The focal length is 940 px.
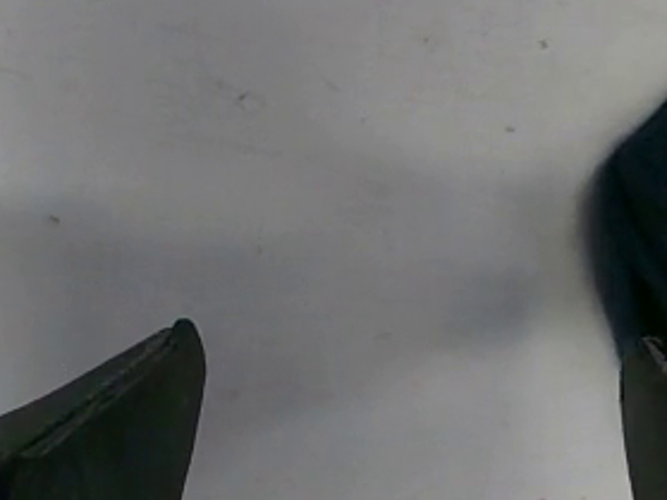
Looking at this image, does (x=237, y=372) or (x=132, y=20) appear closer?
(x=132, y=20)

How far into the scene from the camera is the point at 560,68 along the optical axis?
0.179 meters

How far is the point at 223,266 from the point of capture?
0.168 m

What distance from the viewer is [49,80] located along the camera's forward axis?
0.485 ft

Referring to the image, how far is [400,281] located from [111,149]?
2.35 inches

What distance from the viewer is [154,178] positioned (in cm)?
15.8

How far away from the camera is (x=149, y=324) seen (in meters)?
0.167

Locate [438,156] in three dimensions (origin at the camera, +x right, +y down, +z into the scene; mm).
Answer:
(20, -18, 176)

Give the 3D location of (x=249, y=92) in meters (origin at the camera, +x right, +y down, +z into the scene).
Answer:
(-0.014, -0.026, 0.159)

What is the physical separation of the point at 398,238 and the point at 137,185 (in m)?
0.049

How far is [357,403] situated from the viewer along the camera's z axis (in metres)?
0.188

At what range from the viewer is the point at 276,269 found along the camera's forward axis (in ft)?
0.563

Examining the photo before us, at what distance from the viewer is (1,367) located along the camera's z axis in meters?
0.160

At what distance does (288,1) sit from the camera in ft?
0.513

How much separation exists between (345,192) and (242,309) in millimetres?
28

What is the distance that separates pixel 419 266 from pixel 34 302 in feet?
0.228

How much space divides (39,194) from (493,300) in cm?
9.0

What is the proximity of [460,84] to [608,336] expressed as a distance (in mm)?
72

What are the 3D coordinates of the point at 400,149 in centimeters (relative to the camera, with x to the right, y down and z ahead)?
(1.3, -1.9, 17.3)
